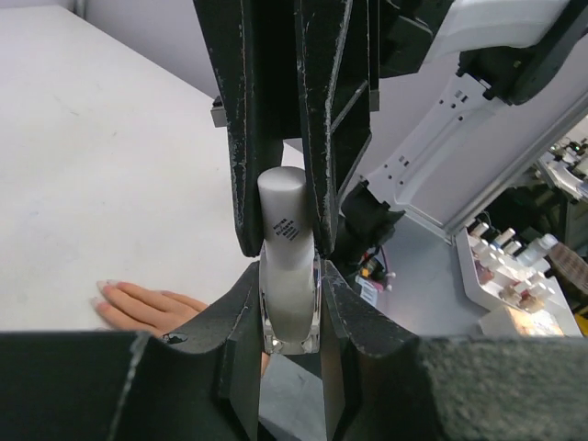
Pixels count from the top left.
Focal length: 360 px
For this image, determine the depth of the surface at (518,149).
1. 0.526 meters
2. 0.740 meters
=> 2.
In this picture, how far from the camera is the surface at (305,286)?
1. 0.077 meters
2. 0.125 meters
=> 2.
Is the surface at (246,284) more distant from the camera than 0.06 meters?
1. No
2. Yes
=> 2.
